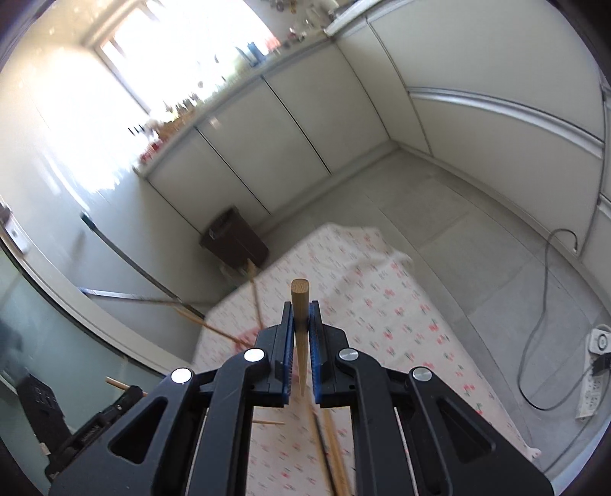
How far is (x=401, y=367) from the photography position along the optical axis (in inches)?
11.54

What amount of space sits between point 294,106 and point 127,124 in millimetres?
1081

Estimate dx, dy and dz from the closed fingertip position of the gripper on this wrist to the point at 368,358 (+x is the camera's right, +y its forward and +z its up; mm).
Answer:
(23, -53, -2)

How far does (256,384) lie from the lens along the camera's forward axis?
0.216 ft

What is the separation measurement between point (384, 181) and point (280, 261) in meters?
0.740

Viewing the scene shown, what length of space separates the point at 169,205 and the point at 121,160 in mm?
390

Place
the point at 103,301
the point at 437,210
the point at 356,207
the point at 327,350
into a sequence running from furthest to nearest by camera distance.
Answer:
the point at 356,207 → the point at 437,210 → the point at 103,301 → the point at 327,350

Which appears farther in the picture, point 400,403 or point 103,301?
point 103,301

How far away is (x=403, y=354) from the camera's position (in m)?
0.306

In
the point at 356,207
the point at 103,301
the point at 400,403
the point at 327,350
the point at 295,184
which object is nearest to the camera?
the point at 400,403

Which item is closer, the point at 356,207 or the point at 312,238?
the point at 312,238

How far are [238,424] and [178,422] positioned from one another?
1.7 cm

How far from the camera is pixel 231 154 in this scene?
3.475ft

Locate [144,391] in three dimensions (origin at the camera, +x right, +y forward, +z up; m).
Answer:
(-0.404, 0.426, -0.358)

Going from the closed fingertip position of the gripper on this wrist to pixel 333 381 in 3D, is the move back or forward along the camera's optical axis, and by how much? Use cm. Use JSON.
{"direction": "back", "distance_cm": 6.2}

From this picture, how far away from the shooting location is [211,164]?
106.8 centimetres

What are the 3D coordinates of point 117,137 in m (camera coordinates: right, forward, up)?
(-1.038, 0.905, 0.650)

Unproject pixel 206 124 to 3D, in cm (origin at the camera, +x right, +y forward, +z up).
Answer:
(-45.5, 94.2, 61.5)

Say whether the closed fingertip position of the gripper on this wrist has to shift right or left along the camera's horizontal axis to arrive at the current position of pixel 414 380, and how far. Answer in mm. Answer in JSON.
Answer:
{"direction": "right", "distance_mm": 36}

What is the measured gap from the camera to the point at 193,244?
1.170 meters

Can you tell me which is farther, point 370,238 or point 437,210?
point 437,210

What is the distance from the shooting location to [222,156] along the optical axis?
3.461ft

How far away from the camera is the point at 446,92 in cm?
46.8

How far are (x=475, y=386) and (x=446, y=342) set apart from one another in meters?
0.084

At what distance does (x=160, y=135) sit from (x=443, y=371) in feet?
4.840

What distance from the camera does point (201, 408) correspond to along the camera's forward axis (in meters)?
0.062

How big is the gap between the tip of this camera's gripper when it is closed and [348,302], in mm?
318
